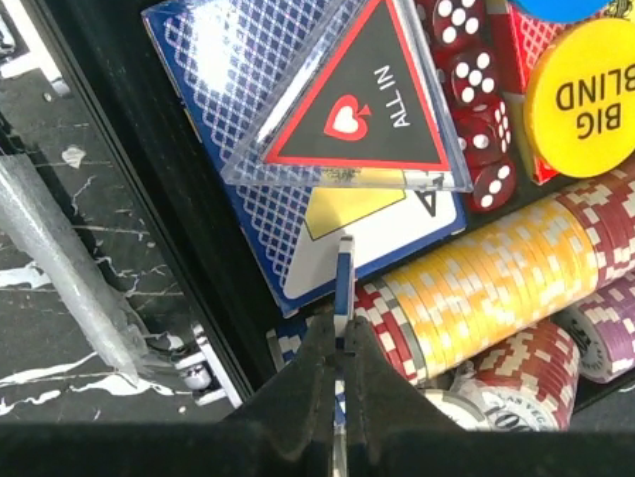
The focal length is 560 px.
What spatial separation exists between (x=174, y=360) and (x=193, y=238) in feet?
0.140

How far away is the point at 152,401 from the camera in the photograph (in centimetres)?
20.4

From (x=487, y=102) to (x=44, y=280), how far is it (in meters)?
0.150

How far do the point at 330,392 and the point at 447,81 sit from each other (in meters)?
0.109

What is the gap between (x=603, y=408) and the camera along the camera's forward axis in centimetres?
28.0

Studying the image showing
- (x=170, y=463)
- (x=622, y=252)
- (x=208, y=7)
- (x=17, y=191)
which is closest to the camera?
(x=170, y=463)

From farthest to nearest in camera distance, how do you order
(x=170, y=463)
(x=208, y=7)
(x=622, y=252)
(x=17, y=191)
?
(x=622, y=252) > (x=17, y=191) > (x=208, y=7) > (x=170, y=463)

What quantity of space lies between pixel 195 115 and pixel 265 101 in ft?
0.058

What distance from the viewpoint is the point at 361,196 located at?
161mm

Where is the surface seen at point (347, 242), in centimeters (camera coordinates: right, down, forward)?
(0.8, 0.1, 14.6)

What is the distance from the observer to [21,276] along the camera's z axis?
0.177m

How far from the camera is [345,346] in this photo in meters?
0.118

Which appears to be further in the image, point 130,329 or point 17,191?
point 130,329

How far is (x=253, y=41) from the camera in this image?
139 millimetres

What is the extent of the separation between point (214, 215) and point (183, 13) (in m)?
0.051

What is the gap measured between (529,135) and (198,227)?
0.107 m

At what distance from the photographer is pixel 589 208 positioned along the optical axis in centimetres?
18.1

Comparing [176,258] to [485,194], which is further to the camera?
[485,194]

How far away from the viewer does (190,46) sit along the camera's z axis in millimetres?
137

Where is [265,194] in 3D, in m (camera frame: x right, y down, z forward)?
(-0.014, -0.012, 0.153)

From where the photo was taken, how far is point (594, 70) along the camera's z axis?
0.557 ft

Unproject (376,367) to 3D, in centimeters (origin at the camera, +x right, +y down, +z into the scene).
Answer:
(1.1, 2.4, 10.3)

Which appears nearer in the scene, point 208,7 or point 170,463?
point 170,463
